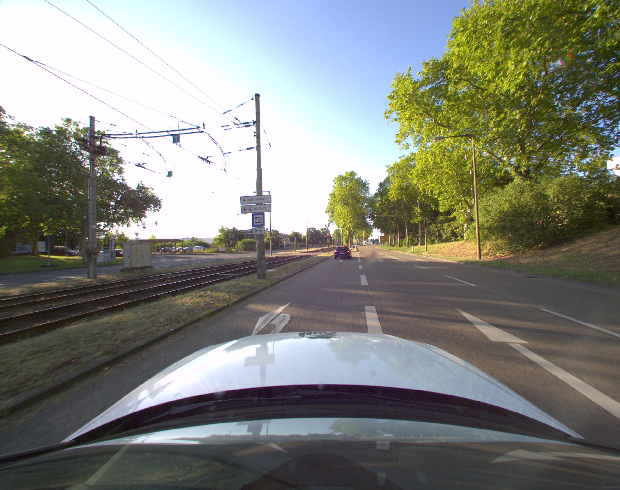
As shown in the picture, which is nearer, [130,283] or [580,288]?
[580,288]

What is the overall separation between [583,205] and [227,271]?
2267 cm

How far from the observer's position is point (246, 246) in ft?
229

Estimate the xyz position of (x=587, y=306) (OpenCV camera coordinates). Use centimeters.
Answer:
(638, 145, 542)

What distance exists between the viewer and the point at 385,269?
14243 mm

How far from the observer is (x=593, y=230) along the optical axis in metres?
14.4

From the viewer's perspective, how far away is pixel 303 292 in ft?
24.9

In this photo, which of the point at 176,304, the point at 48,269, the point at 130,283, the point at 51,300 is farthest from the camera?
the point at 48,269

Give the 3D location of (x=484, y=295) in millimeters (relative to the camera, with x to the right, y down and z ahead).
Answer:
(4939, 1485, 6747)

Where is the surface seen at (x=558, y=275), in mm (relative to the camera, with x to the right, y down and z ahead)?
(10028, 1287, 9540)

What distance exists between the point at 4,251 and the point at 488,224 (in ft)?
205

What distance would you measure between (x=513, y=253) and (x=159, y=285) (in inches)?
887

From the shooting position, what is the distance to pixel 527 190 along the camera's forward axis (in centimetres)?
1584

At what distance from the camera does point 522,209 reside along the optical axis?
17.1m

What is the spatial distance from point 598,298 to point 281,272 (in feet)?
35.2

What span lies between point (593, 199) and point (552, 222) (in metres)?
2.26

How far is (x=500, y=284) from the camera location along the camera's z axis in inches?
335

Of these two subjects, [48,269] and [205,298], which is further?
[48,269]

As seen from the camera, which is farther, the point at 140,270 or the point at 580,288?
the point at 140,270

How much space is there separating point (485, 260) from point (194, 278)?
1990 centimetres

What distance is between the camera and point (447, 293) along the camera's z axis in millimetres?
6960

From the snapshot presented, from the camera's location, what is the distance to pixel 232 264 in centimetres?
2080

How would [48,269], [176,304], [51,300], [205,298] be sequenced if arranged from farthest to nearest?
1. [48,269]
2. [51,300]
3. [205,298]
4. [176,304]
